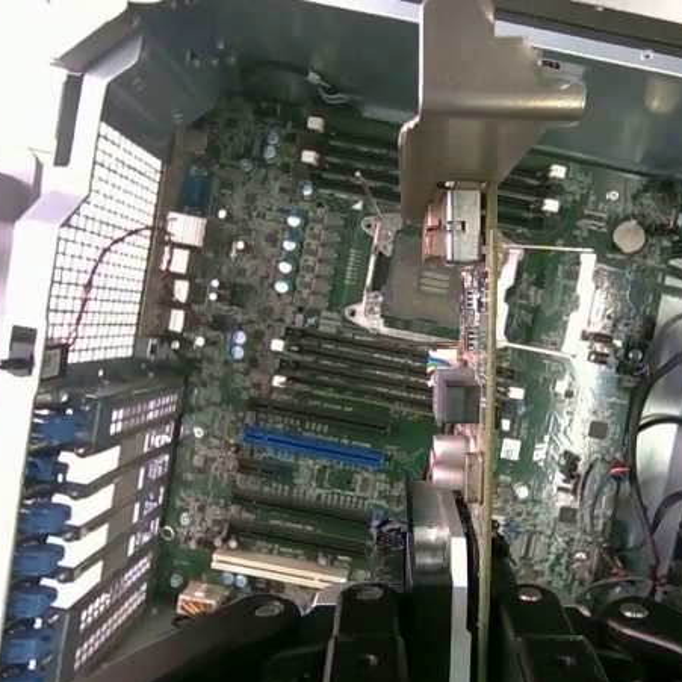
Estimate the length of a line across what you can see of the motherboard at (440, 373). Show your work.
True size ~ 29.2 cm
Endpoints: (164, 341), (628, 396)
Apparent size = sqrt((628 - 164)**2 + (396 - 341)**2) = 467 px
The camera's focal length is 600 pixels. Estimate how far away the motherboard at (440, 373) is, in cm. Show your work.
Distance = focal length * true size / apparent size = 600 * 29.2 / 467 = 37.5 cm
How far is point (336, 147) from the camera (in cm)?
36.2
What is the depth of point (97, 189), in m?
0.269
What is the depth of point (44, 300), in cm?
22.5
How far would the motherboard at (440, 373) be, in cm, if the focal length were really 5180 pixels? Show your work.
Distance = focal length * true size / apparent size = 5180 * 29.2 / 467 = 323.9 cm
